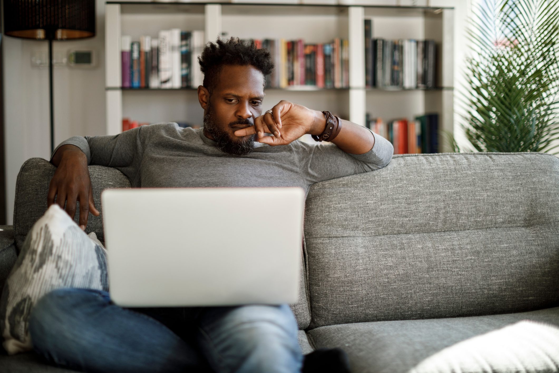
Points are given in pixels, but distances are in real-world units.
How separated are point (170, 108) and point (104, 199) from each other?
234 cm

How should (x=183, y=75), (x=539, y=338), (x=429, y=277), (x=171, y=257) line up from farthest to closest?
(x=183, y=75), (x=429, y=277), (x=539, y=338), (x=171, y=257)

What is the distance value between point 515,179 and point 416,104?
1812 mm

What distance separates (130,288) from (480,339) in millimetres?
804

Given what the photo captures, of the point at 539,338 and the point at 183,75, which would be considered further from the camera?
the point at 183,75

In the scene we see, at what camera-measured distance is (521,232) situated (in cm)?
147

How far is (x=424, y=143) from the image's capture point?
9.92 ft

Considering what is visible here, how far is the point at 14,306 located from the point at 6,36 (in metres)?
2.48

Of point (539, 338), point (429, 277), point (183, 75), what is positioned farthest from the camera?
point (183, 75)

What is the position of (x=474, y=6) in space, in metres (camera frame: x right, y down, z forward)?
(1.28, -1.18, 3.10)

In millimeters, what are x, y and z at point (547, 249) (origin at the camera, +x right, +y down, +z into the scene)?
(820, 192, 1447)

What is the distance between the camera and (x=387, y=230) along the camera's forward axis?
1.45 m

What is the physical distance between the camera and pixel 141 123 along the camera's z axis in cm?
300

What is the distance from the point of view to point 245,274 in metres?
0.87

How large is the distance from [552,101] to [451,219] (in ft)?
4.62

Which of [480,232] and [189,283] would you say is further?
[480,232]

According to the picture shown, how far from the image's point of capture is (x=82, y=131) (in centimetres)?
302

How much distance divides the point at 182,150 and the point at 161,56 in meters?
1.47

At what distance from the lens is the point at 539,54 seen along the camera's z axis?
236cm

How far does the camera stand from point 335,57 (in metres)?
2.93

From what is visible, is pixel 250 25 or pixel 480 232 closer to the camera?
pixel 480 232

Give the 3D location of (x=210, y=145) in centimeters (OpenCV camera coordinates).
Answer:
(-23, -14, 157)

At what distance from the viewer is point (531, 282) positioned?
1415mm
